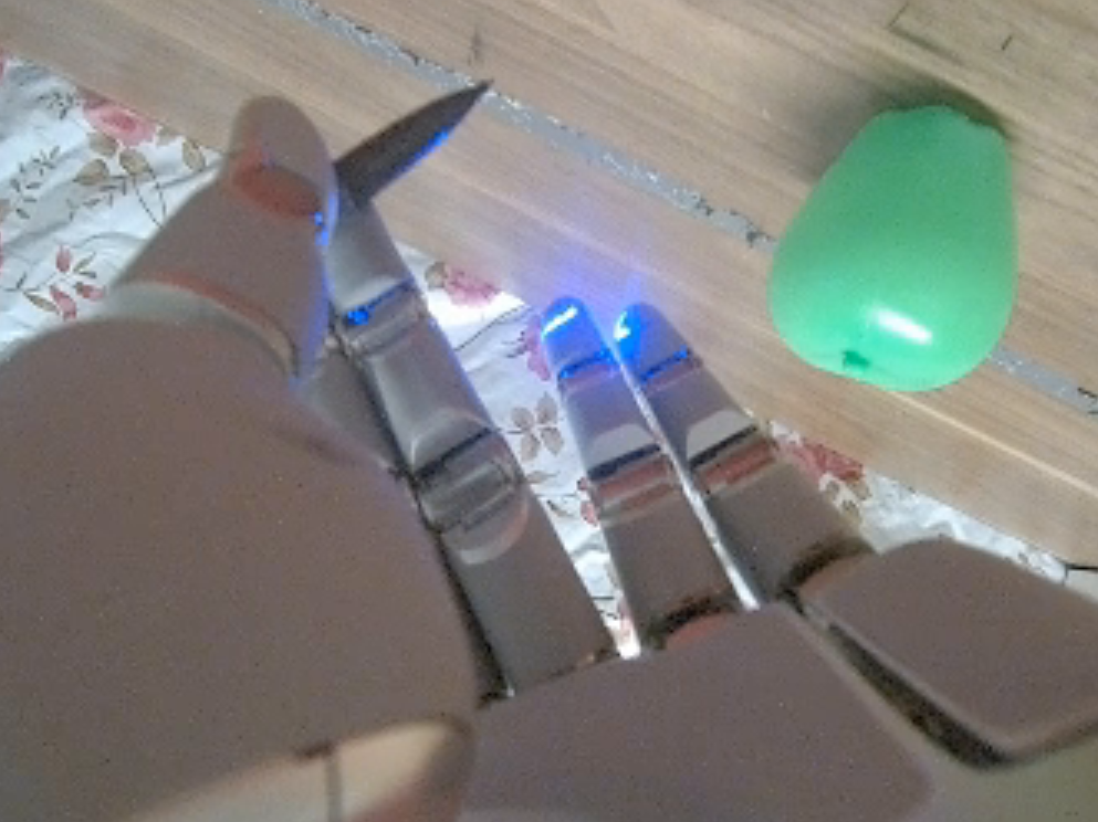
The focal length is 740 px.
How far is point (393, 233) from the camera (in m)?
0.568
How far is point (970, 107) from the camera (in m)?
0.216
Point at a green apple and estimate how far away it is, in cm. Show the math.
Position in the image: (900, 246)
Edge pixels: (812, 200), (1014, 301)
Apparent size = √((1014 - 812)² + (301 - 200)²) = 226 px
Physical size ≈ 6.2 cm
Depth = focal length · physical size / apparent size = 740 · 6.2 / 226 = 20.3 cm
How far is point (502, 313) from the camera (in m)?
0.589
